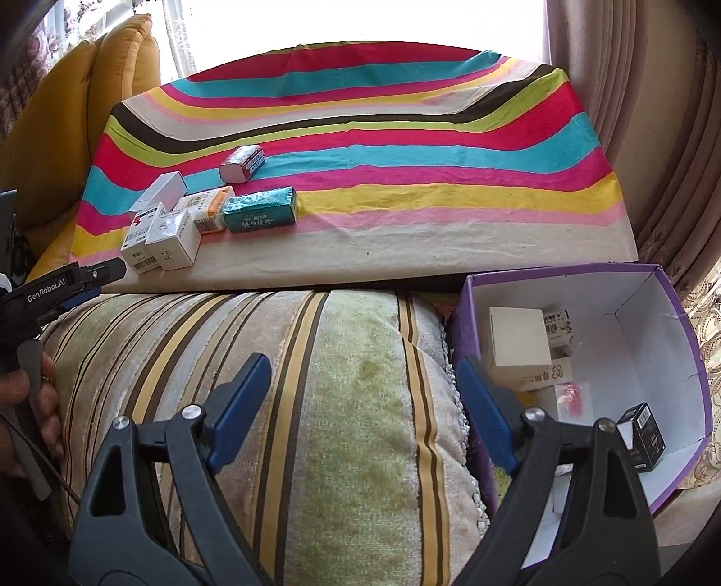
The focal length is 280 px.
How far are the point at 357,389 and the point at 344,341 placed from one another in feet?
0.111

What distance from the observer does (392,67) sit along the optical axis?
510 millimetres

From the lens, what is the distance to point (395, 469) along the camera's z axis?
0.094 metres

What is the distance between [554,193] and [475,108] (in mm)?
248

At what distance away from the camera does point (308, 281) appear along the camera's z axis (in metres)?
0.218

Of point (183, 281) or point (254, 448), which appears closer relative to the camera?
point (254, 448)

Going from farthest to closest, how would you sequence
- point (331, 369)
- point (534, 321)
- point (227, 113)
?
1. point (227, 113)
2. point (534, 321)
3. point (331, 369)

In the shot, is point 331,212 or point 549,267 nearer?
point 549,267

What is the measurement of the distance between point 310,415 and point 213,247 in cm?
20.5

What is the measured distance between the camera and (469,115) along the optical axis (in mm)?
423

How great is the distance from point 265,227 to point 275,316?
0.117m

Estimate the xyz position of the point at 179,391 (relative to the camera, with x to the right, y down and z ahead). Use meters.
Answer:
(-0.095, 0.057, 0.111)

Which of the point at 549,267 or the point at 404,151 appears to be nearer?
the point at 549,267

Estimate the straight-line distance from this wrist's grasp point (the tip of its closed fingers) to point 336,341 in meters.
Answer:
0.026

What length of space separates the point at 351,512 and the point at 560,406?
221 mm

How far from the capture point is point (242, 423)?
7.8cm

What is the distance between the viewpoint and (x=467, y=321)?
0.610 ft

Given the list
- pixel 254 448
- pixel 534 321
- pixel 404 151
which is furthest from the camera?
pixel 404 151

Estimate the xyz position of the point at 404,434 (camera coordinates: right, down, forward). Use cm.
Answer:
(1.7, 6.7, 10.7)

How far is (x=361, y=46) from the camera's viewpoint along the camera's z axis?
484mm

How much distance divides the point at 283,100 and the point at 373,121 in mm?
275

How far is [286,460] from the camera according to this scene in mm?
92

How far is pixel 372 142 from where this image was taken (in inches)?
14.11

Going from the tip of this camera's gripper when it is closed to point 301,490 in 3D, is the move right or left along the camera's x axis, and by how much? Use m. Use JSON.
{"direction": "left", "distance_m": 0.025}

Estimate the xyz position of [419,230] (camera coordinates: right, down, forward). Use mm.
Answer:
(49, -45, 242)

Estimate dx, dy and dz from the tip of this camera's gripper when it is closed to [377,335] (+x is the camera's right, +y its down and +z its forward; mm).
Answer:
(6, -5, 32)

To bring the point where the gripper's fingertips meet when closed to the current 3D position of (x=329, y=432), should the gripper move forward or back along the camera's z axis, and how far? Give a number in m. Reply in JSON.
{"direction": "back", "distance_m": 0.026}
